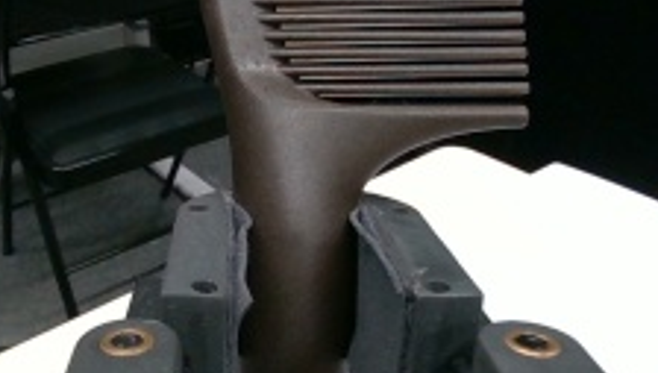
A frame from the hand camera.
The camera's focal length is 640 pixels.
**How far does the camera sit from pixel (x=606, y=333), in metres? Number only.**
0.384

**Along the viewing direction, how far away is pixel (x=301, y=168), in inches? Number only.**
3.9

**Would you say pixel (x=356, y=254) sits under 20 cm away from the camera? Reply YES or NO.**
YES

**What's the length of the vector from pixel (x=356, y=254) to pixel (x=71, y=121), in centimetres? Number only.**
108.6

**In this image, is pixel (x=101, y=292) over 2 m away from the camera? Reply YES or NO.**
NO

